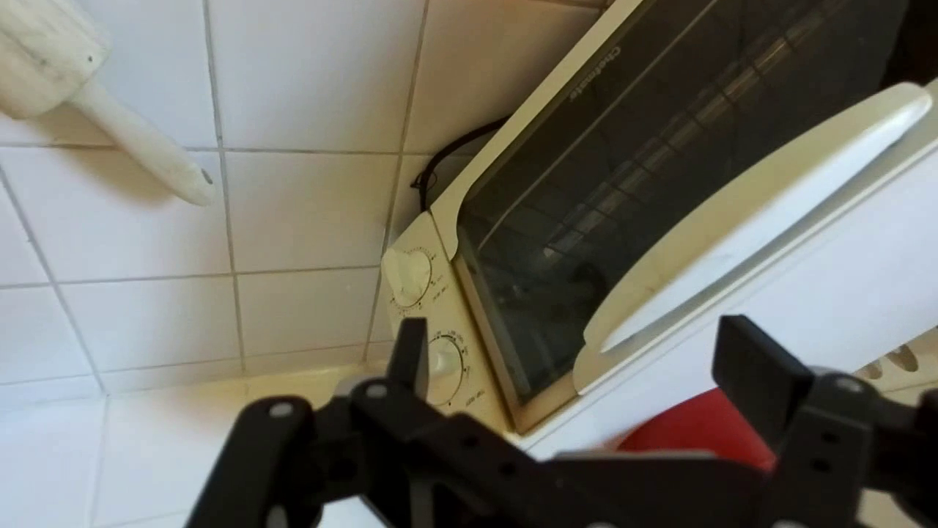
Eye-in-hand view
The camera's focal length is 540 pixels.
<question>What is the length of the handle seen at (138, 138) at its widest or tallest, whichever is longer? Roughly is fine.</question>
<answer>At full length, the handle seen at (138, 138) measures close to 9 cm.</answer>
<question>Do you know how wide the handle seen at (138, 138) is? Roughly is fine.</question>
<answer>The handle seen at (138, 138) is approximately 2 cm in width.</answer>
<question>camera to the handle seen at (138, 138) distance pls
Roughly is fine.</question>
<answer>The handle seen at (138, 138) is at a depth of 27 cm.</answer>
